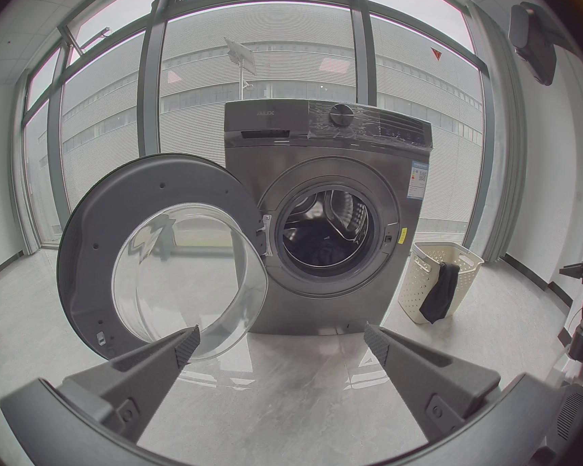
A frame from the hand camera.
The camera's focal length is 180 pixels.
Operator: Compare the depth of pixel x=372, y=174 and pixel x=160, y=171; which is closer to the camera?
Robot: pixel x=160, y=171
Operator: Assess if pixel x=258, y=190 is at a larger distance from the camera than pixel x=338, y=354. Yes or no?
Robot: No
Operator: Range to pixel x=338, y=86? (in inches) A rough figure will do. Number only.
Robot: 38
Operator: Can you tell me which is farther away, pixel x=315, y=358 or pixel x=389, y=124?
Robot: pixel x=315, y=358
Operator: What is the Euclidean distance between pixel x=338, y=354 and pixel x=258, y=190? (in inches) A rough figure will do. Number only.
Robot: 27
